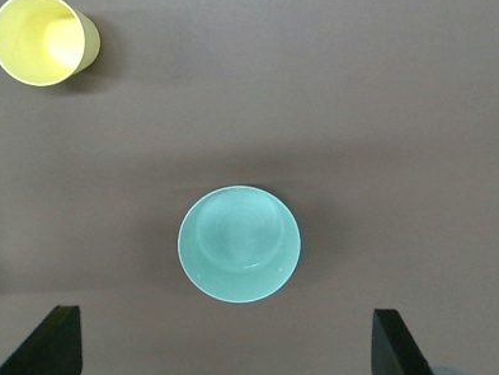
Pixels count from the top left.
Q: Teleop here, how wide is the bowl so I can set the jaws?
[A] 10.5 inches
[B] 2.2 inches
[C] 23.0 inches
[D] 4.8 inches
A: D
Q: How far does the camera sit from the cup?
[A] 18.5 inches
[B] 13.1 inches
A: A
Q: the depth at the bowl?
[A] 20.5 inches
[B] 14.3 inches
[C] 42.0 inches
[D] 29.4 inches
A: A
